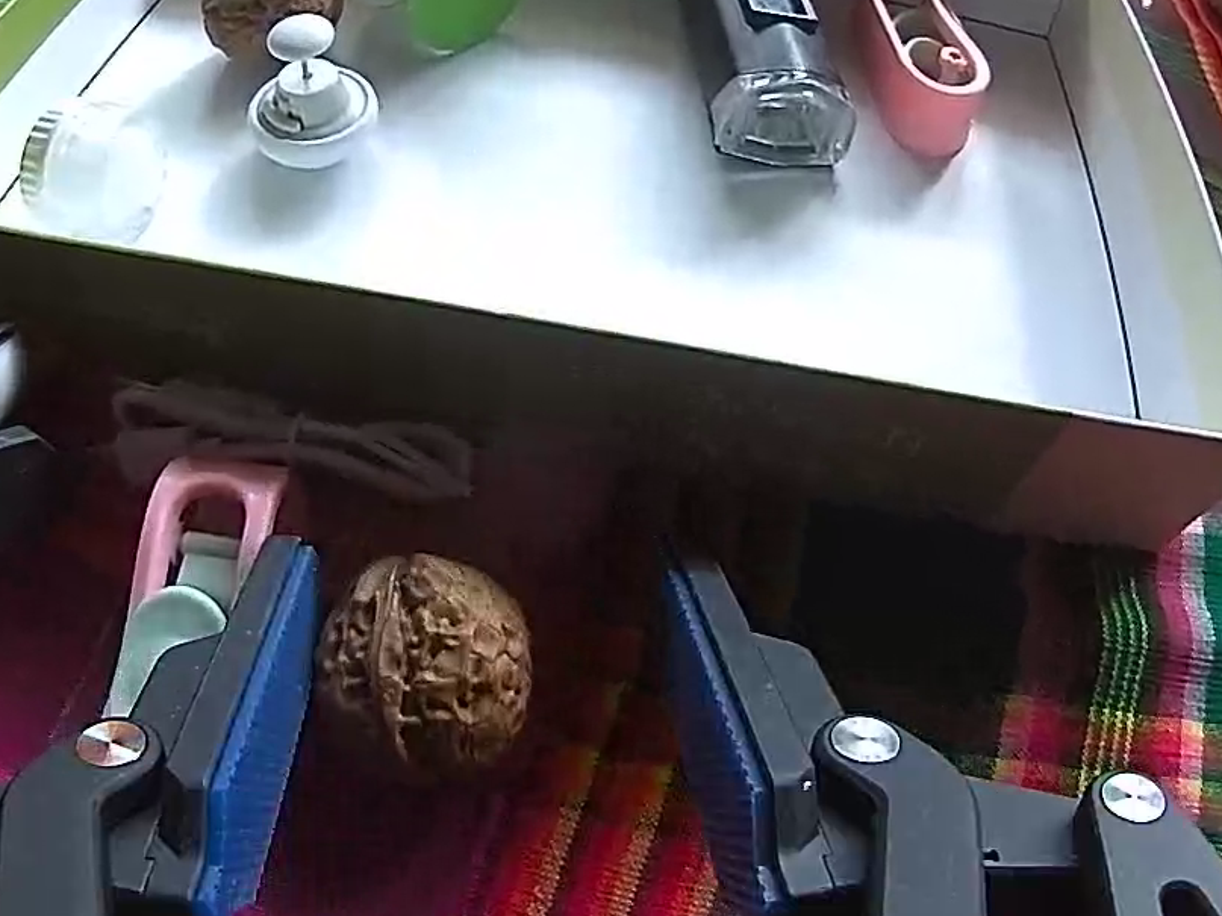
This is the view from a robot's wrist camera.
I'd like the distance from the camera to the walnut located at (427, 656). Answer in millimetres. 103 millimetres, roughly.
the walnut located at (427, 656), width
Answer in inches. Somewhere near 1.0 inches.
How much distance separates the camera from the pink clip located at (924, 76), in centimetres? 16.8 centimetres from the camera.
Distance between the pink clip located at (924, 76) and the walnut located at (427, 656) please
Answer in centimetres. Just about 14.6 centimetres.
